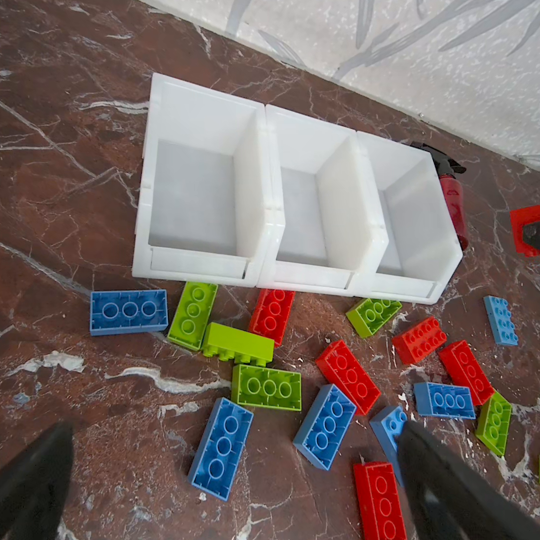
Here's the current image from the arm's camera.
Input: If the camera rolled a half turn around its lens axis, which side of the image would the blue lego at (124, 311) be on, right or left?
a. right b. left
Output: a
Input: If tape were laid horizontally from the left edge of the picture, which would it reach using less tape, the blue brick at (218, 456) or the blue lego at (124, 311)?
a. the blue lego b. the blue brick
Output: a
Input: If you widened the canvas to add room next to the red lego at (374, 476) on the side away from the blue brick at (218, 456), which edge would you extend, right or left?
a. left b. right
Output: b
